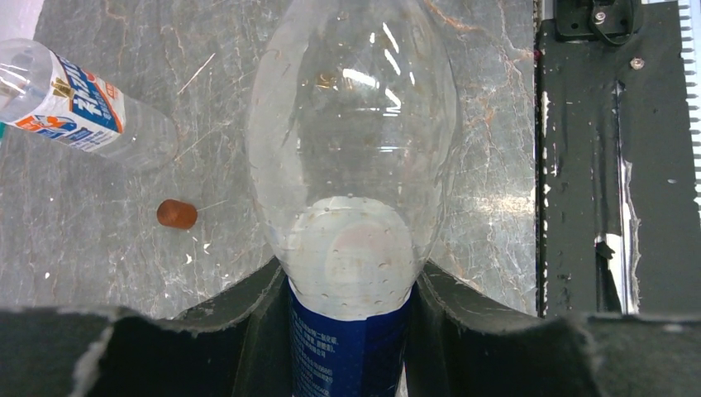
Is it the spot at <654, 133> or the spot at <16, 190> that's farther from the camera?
the spot at <16, 190>

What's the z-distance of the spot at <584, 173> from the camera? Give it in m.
0.312 m

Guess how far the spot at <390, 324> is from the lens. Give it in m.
0.089 m

